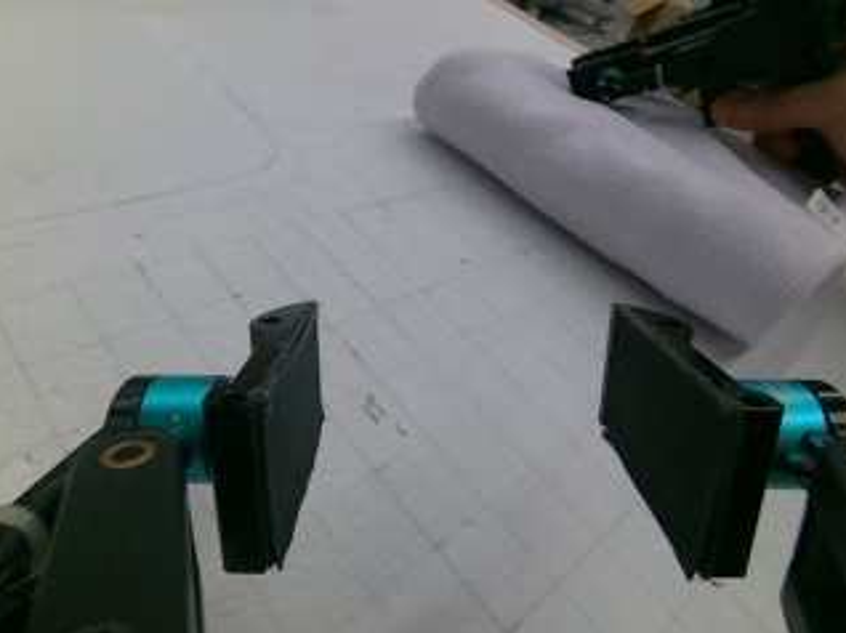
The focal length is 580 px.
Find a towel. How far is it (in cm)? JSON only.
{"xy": [695, 211], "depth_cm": 21.7}
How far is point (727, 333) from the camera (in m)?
0.238
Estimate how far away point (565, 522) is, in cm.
15.4
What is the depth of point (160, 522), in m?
0.057
